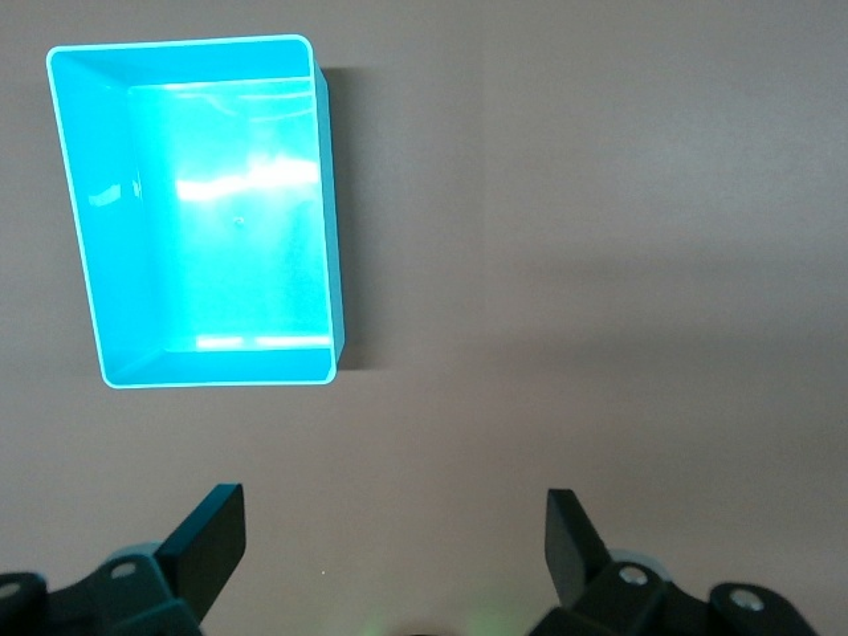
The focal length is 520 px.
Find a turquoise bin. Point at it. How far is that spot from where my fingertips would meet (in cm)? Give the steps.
Where the fingertips would meet: at (396, 517), depth: about 16.4 cm
Turquoise bin: at (199, 153), depth: about 56.4 cm
Forward = object depth - fingertip depth = 56.4 - 16.4 = 40.0 cm
Right of the fingertips: about -24.3 cm
Down from the fingertips: about -25.1 cm
Distance = sqrt(forward^2 + right^2 + down^2) = sqrt(40.0^2 + (-24.3)^2 + (-25.1)^2) = 53.1 cm
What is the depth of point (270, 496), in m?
0.653
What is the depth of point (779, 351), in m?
0.595
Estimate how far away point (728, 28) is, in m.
0.524
